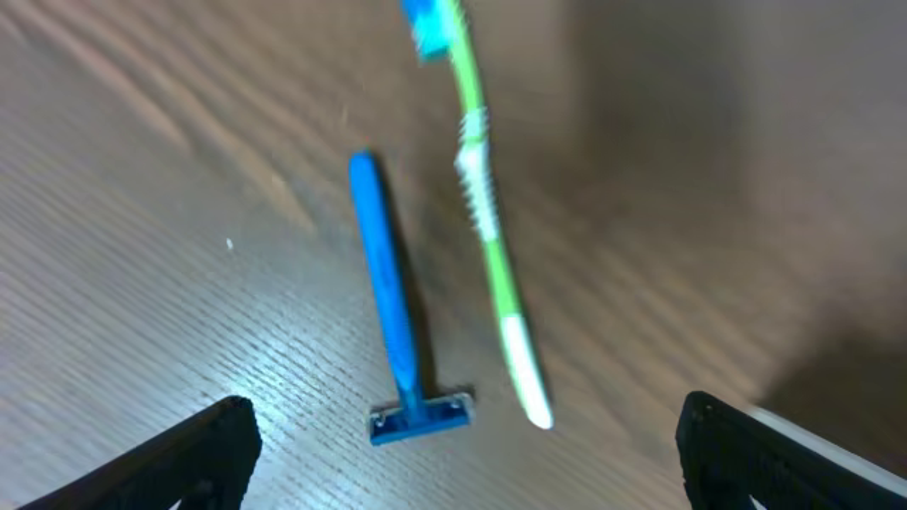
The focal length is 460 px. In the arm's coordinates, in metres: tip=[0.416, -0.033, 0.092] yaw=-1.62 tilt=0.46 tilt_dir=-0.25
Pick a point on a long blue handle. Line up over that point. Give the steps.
Long blue handle: pixel (370, 204)
Going straight down, the gripper lands at: (431, 336)
Gap right in the picture ≈ -0.024 m
Gap up in the picture ≈ 0.053 m
Picture right, in the arm's axes = (cos(yaw), sin(yaw)) = (cos(-1.62), sin(-1.62)) = (-0.049, -0.999)
Picture up, in the arm's axes = (-sin(yaw), cos(yaw)) = (0.999, -0.049)
Move = gap right · picture right + gap up · picture up = -0.024 · (-0.049, -0.999) + 0.053 · (0.999, -0.049) = (0.054, 0.021) m
Goal = tip + move = (0.416, -0.033) + (0.054, 0.021) = (0.470, -0.012) m
Length of the move = √(0.054² + 0.021²) = 0.058 m
Lined up to begin with (within 0.02 m)? 0.058 ≥ 0.02, so no
